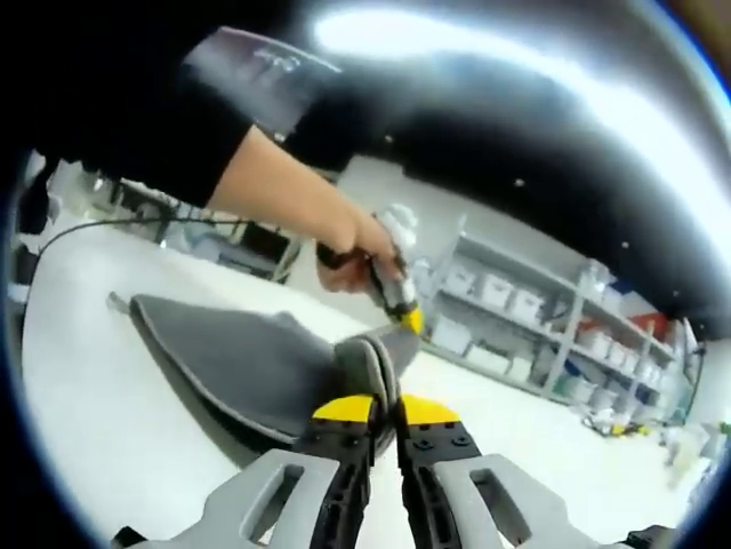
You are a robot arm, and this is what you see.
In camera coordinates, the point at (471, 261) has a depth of 106.6 in.
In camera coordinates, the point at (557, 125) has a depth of 52.4 in.
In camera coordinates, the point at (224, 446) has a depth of 4.0 in.
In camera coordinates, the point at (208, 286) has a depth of 16.6 in.
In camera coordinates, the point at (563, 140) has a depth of 56.2 in.
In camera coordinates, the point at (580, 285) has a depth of 73.0 in.
